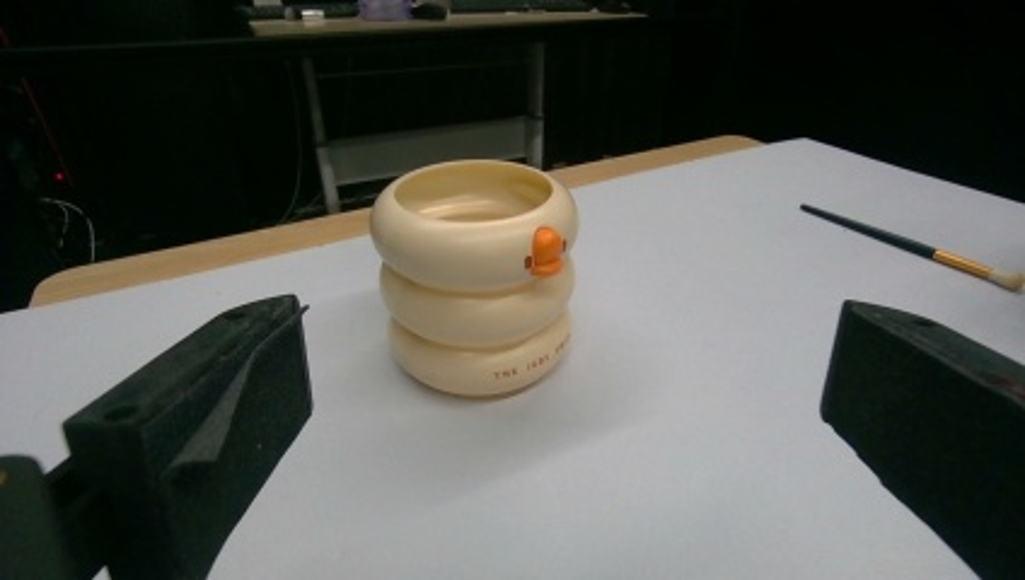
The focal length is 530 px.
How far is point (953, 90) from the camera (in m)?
1.042
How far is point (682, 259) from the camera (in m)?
0.397
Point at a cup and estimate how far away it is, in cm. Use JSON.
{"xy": [477, 276], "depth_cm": 22.9}
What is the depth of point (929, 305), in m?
0.346
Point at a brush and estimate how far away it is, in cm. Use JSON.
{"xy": [915, 250], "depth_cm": 40.5}
